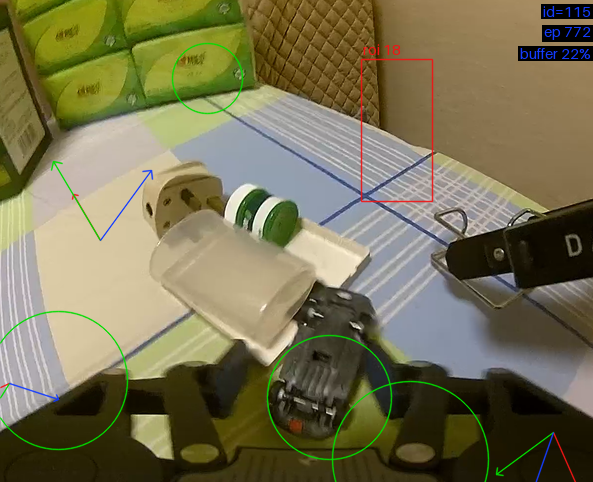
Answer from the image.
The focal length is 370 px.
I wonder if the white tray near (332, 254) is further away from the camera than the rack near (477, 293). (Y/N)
Y
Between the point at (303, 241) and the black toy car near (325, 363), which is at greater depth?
Looks like the point at (303, 241).
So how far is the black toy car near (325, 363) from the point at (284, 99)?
Close to 30.6 cm.
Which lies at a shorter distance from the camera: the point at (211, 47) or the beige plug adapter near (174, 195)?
The closer one is the beige plug adapter near (174, 195).
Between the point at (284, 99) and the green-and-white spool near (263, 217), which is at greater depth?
The point at (284, 99) is the farther one.
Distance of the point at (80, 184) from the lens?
Roughly 29.9 cm from the viewpoint.
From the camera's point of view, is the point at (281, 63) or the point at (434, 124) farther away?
My answer is the point at (434, 124).
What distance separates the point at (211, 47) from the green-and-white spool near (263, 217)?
About 26.4 cm apart.
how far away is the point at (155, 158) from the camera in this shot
31.5 cm or so.
